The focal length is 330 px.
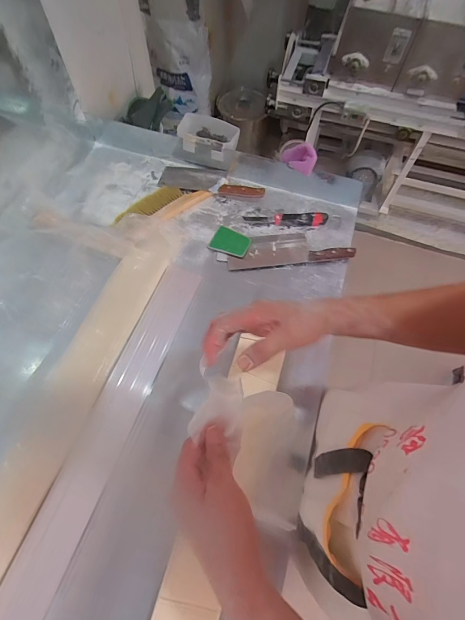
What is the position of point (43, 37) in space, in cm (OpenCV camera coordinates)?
(-41.7, -60.1, 71.8)

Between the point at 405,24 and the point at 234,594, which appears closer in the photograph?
the point at 234,594

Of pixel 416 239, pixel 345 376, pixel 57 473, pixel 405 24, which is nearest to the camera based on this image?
pixel 57 473

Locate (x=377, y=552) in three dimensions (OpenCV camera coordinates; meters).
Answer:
(0.130, 0.219, 0.293)

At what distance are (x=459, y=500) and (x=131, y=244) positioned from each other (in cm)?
76.7

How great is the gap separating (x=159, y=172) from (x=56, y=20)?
19.78 inches

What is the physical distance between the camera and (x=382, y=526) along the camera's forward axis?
28.7 cm

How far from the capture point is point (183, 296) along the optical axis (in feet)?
2.605

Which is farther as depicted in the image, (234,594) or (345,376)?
(345,376)

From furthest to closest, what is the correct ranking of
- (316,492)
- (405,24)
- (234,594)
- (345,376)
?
1. (405,24)
2. (345,376)
3. (316,492)
4. (234,594)

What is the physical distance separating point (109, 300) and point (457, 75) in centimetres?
164.1

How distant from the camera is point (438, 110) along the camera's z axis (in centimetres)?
142.7

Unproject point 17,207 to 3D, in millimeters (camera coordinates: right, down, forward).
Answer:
(-498, -236, 753)

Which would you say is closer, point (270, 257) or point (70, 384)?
point (70, 384)

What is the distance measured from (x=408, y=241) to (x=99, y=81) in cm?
184.2

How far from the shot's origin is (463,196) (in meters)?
1.829

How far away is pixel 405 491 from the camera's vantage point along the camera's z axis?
0.907 ft

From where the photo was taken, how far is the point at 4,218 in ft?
2.427

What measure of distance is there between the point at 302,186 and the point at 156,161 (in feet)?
1.442

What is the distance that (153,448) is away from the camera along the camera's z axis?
0.713 metres

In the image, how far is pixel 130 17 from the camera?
966 millimetres

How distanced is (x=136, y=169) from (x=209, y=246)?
1.136 ft

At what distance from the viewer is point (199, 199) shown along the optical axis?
91.3 cm
